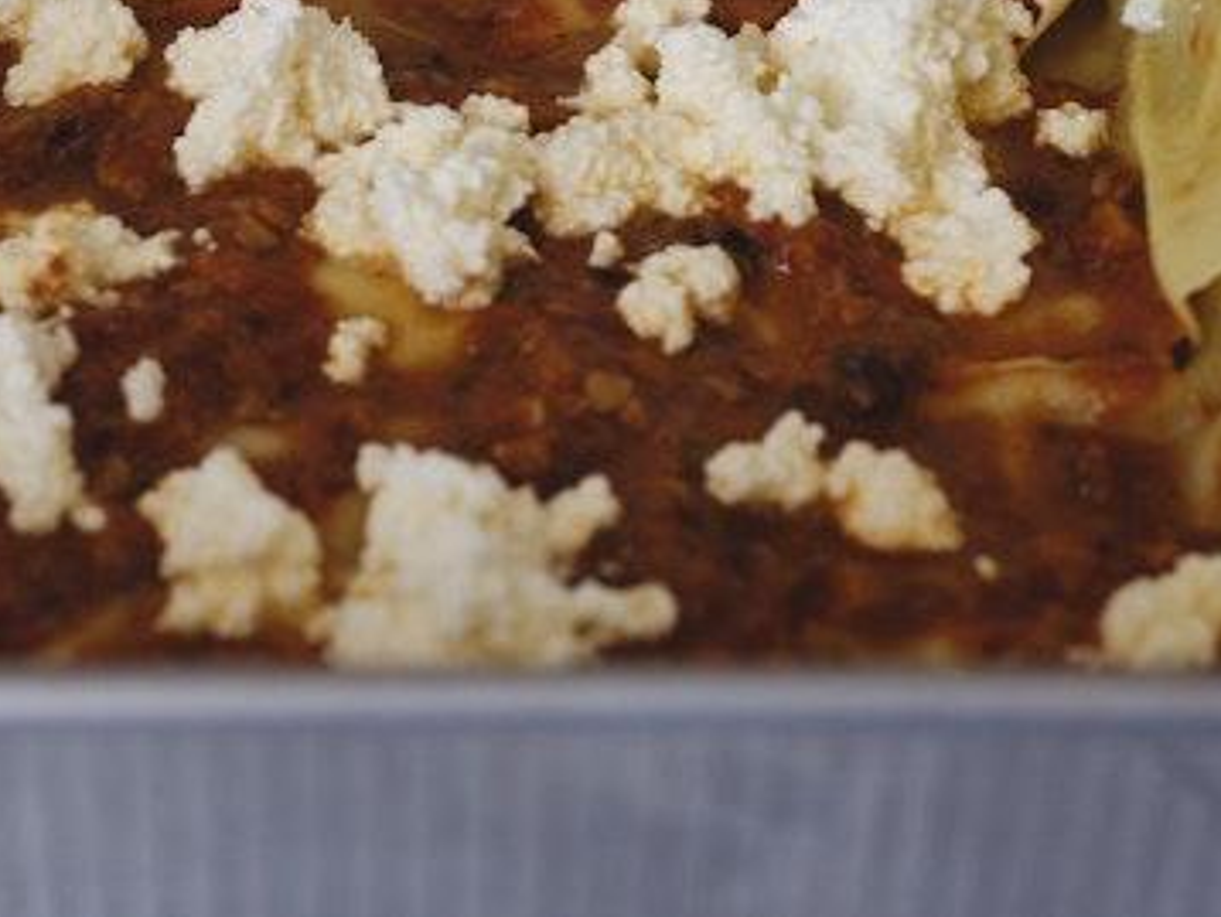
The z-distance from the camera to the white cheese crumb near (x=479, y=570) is fifty-five centimetres.
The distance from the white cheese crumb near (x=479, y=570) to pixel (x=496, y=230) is seven centimetres.
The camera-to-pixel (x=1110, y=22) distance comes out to sixty-seven centimetres.
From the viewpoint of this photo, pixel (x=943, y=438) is sixty centimetres away.
